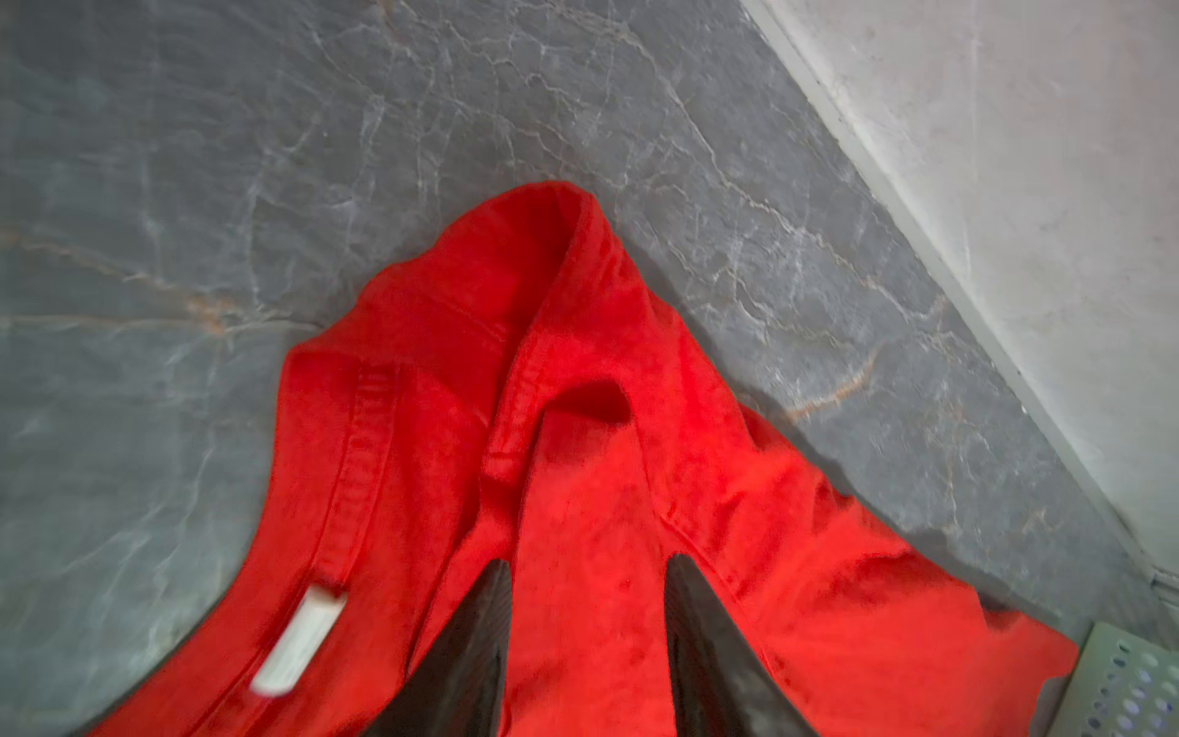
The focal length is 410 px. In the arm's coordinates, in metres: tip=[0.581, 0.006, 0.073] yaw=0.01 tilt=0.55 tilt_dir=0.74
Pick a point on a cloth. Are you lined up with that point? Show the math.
Cloth: at (513, 416)
Spot straight below the gripper: (531, 509)
Gap right in the picture ≈ -0.005 m
Gap up in the picture ≈ 0.028 m
Picture right, in the arm's axes = (cos(yaw), sin(yaw)) = (cos(0.01), sin(0.01)) = (1.000, 0.010)
Picture up, in the arm's axes = (-sin(yaw), cos(yaw)) = (-0.010, 1.000)
Move = gap right · picture right + gap up · picture up = -0.005 · (1.000, 0.010) + 0.028 · (-0.010, 1.000) = (-0.005, 0.028) m
New position = tip + move = (0.581, 0.006) + (-0.005, 0.028) = (0.576, 0.034) m
Distance to move = √((-0.005)² + 0.028²) = 0.028 m
Lined up (within 0.02 m)? 0.028 ≥ 0.02, so no
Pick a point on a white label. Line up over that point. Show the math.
White label: at (313, 620)
Spot straight below the gripper: (531, 509)
Gap right in the picture ≈ -0.060 m
Gap up in the picture ≈ -0.021 m
Picture right, in the arm's axes = (cos(yaw), sin(yaw)) = (cos(0.01), sin(0.01)) = (1.000, 0.010)
Picture up, in the arm's axes = (-sin(yaw), cos(yaw)) = (-0.010, 1.000)
Move = gap right · picture right + gap up · picture up = -0.060 · (1.000, 0.010) + (-0.021) · (-0.010, 1.000) = (-0.060, -0.022) m
New position = tip + move = (0.581, 0.006) + (-0.060, -0.022) = (0.521, -0.016) m
Distance to move = √((-0.060)² + (-0.022)²) = 0.064 m
Lined up to begin with (within 0.02 m)? 0.064 ≥ 0.02, so no
